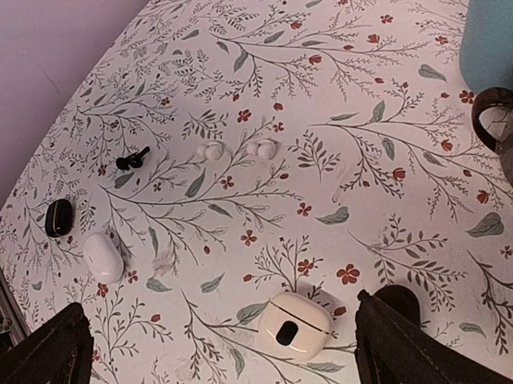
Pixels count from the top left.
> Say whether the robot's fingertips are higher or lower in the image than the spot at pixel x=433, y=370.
higher
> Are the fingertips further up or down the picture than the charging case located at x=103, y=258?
down
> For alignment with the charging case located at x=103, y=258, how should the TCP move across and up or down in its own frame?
12.6cm left, then 14.3cm down
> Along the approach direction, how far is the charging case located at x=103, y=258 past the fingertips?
17.9cm
